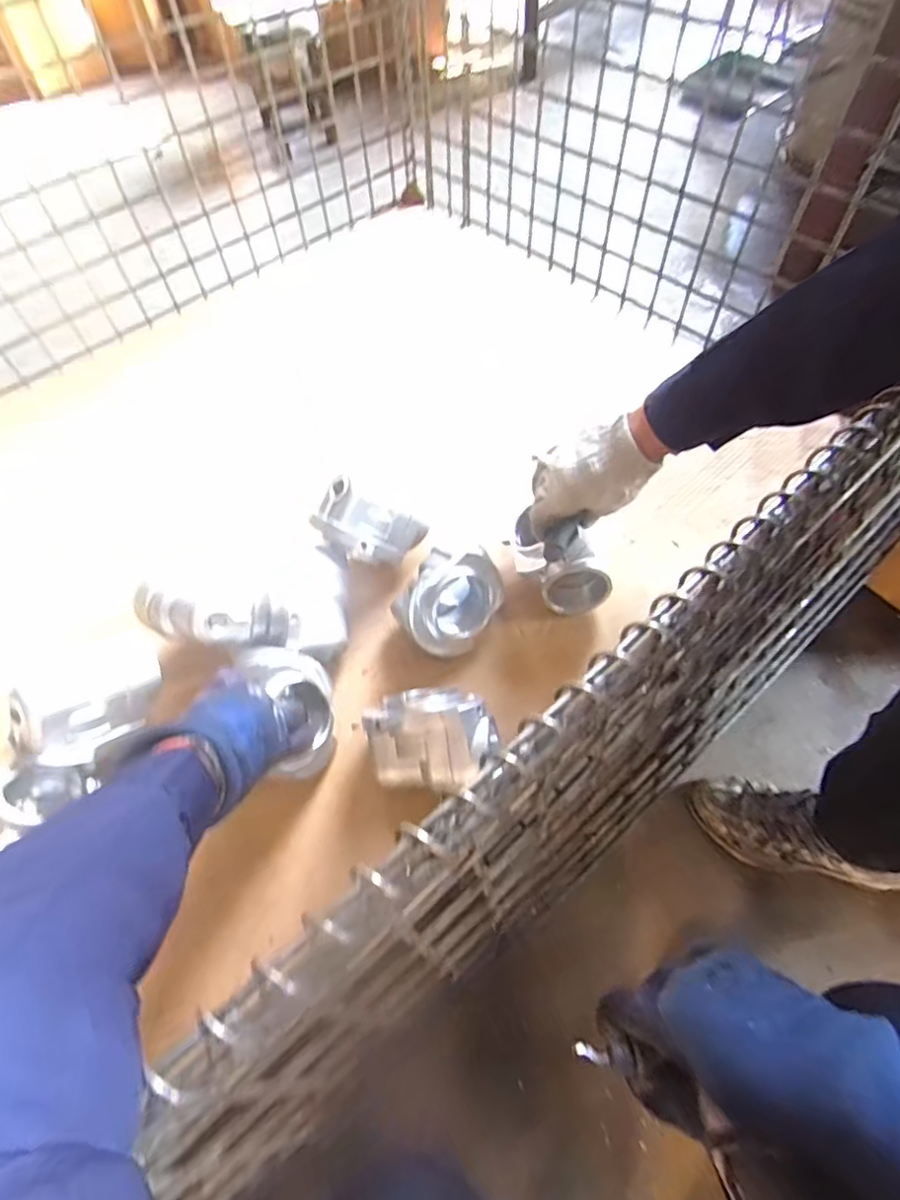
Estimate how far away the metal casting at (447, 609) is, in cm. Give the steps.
Edge pixels: (485, 551), (418, 647)
True size ≈ 12.3 cm
Size in pixels = √((485 - 418)² + (647 - 551)²) = 117 px
Focal length ≈ 580 px
Distance from the camera = focal length × true size / size in pixels = 580 × 12.3 / 117 = 61.0 cm
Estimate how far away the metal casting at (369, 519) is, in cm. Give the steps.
Edge pixels: (326, 489), (420, 544)
True size ≈ 12.2 cm
Size in pixels = √((420 - 326)² + (544 - 489)²) = 109 px
Distance from the camera = focal length × true size / size in pixels = 580 × 12.2 / 109 = 64.9 cm
